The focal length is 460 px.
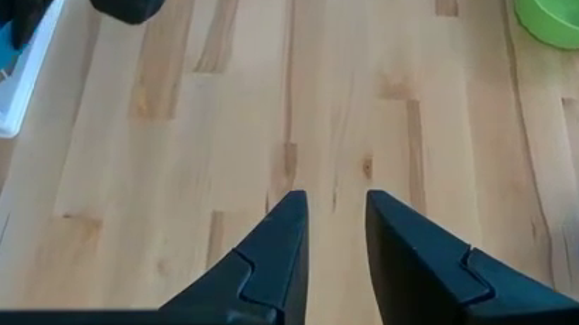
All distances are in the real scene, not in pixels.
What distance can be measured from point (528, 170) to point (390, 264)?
1.166 feet

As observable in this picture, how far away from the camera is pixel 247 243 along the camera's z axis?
0.078m

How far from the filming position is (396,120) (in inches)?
16.00

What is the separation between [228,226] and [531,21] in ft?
1.097

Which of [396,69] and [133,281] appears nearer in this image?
[133,281]

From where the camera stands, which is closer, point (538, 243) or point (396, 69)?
point (538, 243)

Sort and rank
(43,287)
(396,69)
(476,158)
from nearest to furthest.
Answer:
(43,287), (476,158), (396,69)

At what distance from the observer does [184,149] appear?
1.310 ft

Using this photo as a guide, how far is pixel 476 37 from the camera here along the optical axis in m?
0.435

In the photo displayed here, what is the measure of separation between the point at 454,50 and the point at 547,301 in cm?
41.0

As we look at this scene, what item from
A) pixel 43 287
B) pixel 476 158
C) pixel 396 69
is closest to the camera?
pixel 43 287

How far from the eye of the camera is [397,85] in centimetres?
41.8

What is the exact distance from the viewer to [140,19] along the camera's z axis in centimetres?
30.5

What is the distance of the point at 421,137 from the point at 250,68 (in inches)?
6.58

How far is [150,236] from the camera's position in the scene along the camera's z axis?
37.4 cm

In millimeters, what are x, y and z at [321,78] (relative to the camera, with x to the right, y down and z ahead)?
(29, -78, 422)

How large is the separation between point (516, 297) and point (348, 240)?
314 millimetres

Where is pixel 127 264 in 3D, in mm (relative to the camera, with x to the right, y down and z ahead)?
(-126, 79, 367)

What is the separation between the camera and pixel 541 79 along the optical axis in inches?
16.49

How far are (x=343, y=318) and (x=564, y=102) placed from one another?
0.912 ft

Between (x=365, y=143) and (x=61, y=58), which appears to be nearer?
(x=365, y=143)

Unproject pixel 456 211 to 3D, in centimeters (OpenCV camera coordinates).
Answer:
(13.8, 4.0, 37.8)

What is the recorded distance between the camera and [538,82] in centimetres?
41.8
